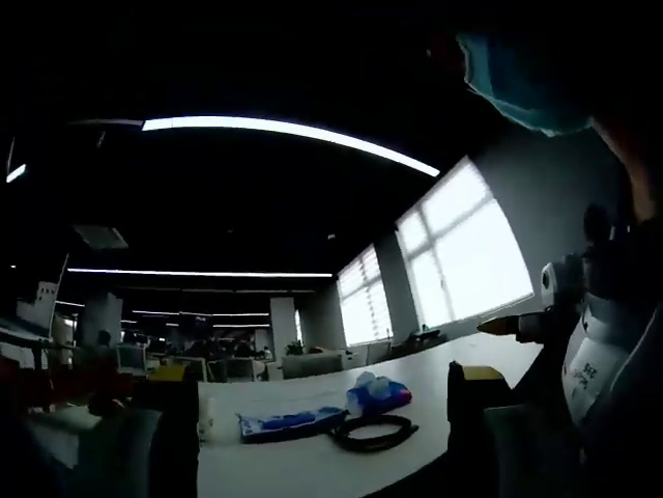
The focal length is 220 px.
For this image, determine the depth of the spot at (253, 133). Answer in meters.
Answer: Close to 2.0 metres.
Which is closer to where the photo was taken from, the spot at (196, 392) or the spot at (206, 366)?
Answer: The spot at (196, 392), it seems.
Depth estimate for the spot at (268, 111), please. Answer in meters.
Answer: The depth is 1.7 metres.
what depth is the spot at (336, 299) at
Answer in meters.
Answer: Close to 5.6 metres.
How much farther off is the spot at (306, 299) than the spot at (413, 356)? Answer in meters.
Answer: Estimated 5.2 metres.
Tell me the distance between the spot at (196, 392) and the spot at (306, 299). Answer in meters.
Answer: That's roughly 6.6 metres.
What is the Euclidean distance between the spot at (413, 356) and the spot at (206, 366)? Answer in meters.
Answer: Estimated: 2.9 metres.
